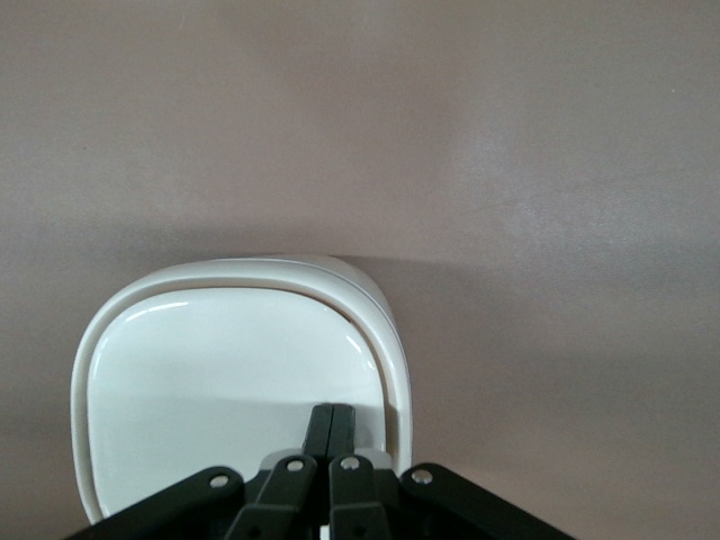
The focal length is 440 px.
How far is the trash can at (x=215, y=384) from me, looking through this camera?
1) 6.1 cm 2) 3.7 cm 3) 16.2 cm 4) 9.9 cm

3

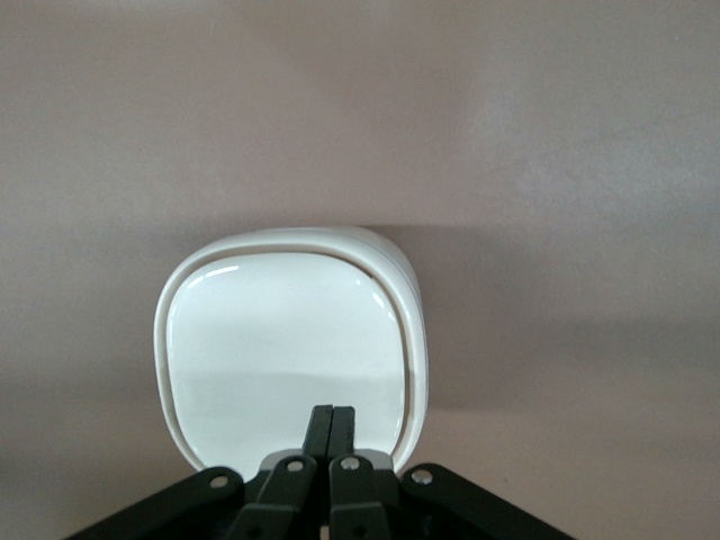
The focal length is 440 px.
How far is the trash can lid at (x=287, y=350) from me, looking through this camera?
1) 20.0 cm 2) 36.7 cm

1

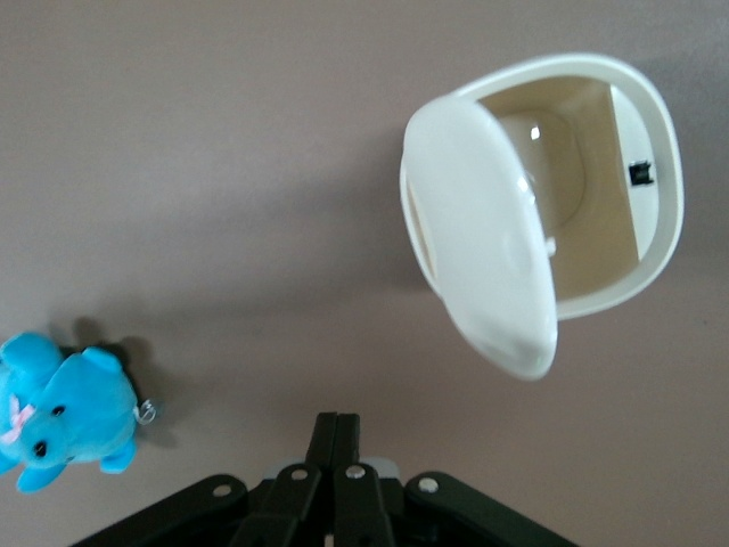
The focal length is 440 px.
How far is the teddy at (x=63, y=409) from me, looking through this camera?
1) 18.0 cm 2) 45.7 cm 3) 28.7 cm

2

